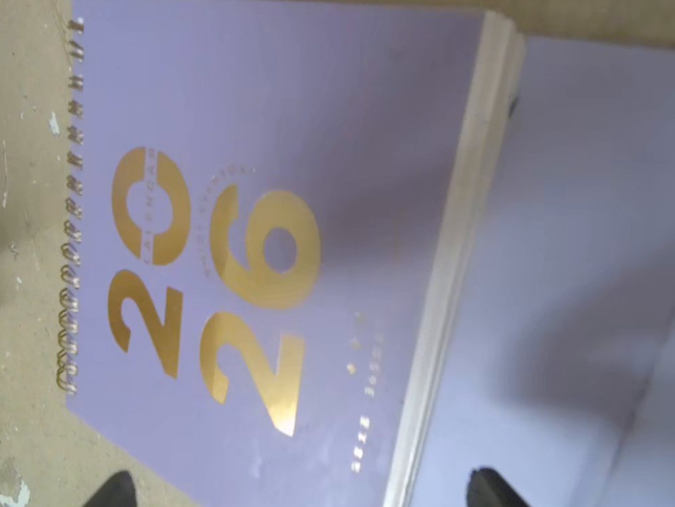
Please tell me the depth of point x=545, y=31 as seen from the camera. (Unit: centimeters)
10.2 centimeters.
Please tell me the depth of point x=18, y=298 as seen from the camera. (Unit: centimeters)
21.6 centimeters.
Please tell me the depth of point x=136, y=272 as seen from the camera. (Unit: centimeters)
15.4 centimeters.
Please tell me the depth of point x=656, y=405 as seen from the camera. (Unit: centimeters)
10.4 centimeters.
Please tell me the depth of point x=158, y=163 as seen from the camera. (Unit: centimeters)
14.1 centimeters.
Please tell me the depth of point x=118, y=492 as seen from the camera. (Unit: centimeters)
8.5 centimeters.
